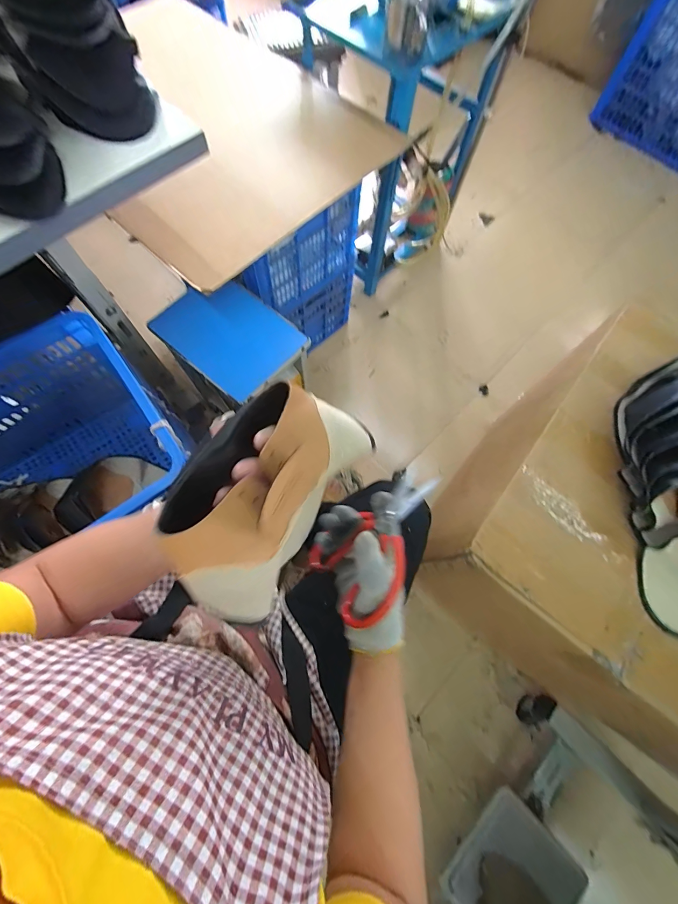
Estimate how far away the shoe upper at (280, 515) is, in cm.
26.0
